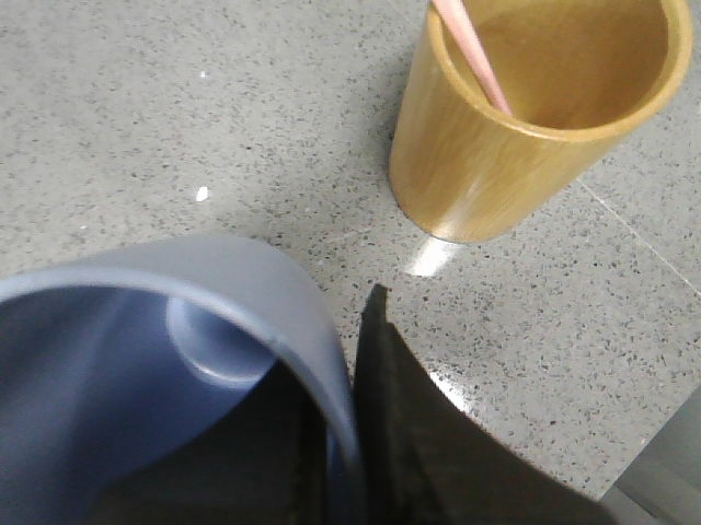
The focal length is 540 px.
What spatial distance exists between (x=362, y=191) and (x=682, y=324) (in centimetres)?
17.5

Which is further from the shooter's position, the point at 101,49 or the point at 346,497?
the point at 101,49

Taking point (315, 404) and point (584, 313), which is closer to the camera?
point (315, 404)

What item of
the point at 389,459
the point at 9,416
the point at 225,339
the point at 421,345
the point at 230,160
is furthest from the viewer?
the point at 230,160

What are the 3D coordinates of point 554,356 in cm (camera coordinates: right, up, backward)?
(10.1, -5.8, -26.7)

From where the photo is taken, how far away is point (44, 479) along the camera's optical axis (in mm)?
111

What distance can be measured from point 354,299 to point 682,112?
0.210 metres

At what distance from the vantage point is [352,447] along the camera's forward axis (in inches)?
3.25

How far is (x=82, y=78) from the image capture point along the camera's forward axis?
0.295 metres

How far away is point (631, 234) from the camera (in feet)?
0.928

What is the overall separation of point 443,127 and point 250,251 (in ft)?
0.252

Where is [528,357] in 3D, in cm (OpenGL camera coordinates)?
(8.8, -5.9, -26.7)

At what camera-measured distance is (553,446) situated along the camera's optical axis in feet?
0.845

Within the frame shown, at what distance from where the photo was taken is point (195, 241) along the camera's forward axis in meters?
0.126

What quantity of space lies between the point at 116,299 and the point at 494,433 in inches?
7.60

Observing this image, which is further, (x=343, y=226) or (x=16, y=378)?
(x=343, y=226)

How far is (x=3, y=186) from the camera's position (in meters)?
0.280

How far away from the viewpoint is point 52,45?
0.300 m

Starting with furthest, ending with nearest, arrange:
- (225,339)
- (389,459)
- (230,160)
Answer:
(230,160) > (225,339) > (389,459)

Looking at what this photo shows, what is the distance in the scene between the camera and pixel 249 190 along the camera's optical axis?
28.3 cm

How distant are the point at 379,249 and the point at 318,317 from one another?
0.158 metres

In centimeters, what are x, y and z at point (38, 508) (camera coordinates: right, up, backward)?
(-6.2, -5.4, -10.7)

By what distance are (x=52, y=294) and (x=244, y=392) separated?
8.1cm
